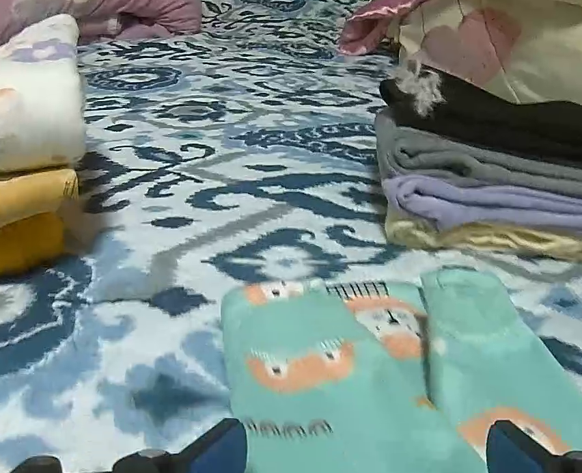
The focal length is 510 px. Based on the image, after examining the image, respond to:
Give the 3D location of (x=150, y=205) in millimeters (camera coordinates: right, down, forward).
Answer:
(-114, -27, 402)

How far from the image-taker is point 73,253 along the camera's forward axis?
1.119ft

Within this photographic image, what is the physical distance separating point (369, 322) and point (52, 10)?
3.257ft

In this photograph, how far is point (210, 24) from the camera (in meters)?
1.177

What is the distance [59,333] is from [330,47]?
1021 mm

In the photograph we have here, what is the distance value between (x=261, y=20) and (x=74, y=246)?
1194 millimetres

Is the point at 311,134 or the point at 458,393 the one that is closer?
the point at 458,393

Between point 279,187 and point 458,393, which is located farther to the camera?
point 279,187

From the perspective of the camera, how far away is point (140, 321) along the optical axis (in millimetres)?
288

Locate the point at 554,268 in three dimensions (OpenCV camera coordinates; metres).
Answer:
(0.219, 0.022, 0.386)

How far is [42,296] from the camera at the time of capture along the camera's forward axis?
29.7cm

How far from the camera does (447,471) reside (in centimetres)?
18.9

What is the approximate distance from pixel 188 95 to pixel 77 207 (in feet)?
1.140

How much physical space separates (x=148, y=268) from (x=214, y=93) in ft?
1.444

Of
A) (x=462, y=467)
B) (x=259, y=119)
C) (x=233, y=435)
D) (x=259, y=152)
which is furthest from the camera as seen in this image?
(x=259, y=119)

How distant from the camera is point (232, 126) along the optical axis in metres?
0.589

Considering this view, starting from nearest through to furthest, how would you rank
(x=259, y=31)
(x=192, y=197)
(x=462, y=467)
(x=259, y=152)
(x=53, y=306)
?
(x=462, y=467) < (x=53, y=306) < (x=192, y=197) < (x=259, y=152) < (x=259, y=31)

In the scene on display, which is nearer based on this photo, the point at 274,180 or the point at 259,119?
the point at 274,180

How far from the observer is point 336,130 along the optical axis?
1.976 ft

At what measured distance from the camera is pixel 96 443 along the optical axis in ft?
0.691

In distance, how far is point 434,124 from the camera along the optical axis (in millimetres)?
384

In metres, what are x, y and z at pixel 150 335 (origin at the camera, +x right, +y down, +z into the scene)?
(-0.081, 0.053, 0.278)

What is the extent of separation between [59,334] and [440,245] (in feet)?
0.924
